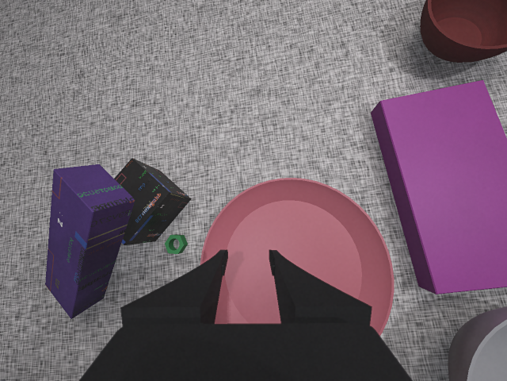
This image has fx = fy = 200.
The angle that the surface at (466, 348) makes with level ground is 77 deg.
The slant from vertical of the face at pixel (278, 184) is 50 deg.
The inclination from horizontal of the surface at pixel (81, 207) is 29 deg.
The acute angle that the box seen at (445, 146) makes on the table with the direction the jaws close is 81 deg.
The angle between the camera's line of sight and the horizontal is 78 deg.
